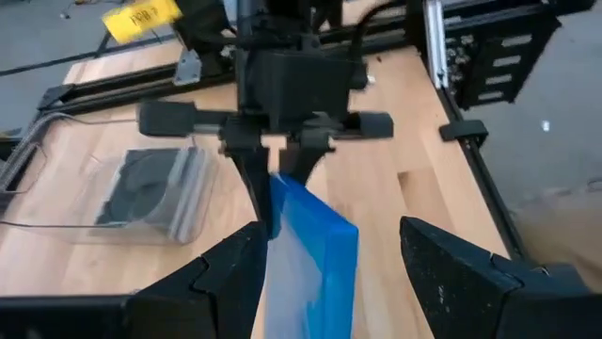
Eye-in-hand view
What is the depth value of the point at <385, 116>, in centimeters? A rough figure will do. 22
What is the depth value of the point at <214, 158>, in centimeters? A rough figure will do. 46
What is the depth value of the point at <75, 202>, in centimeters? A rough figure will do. 47
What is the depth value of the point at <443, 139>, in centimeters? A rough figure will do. 39
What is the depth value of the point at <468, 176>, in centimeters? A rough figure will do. 36
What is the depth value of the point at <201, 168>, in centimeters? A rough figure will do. 45
